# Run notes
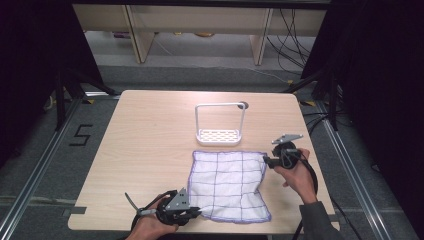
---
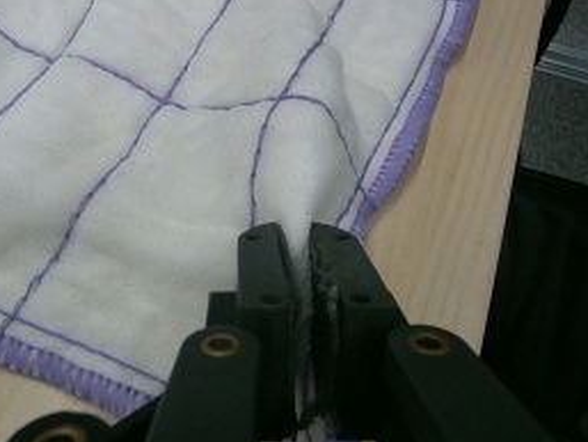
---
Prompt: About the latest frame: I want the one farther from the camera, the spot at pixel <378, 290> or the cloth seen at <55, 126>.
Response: cloth seen at <55, 126>

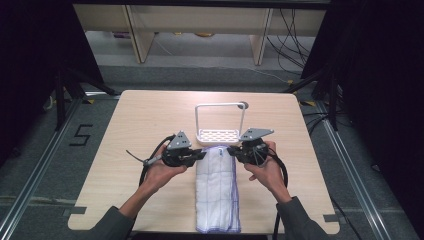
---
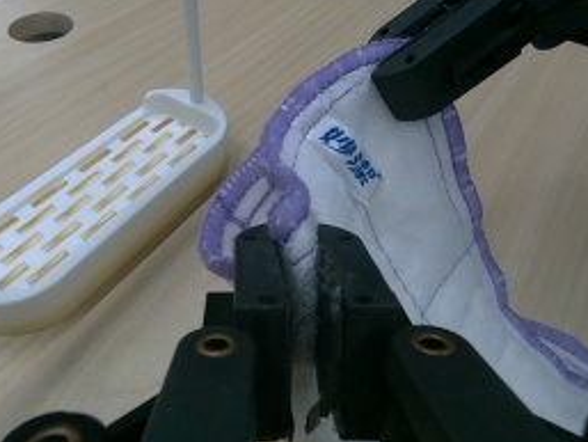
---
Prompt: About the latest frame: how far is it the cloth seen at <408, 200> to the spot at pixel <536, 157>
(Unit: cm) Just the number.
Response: 21

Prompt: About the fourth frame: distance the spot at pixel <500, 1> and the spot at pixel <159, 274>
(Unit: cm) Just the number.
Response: 17

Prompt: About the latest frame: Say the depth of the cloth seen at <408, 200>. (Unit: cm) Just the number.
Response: 15

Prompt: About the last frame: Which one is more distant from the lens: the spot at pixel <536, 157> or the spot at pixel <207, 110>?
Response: spot at pixel <536, 157>

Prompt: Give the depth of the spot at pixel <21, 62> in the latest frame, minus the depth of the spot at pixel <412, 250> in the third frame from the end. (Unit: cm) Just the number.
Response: 20

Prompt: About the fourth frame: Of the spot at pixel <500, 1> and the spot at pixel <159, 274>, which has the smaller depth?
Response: spot at pixel <500, 1>

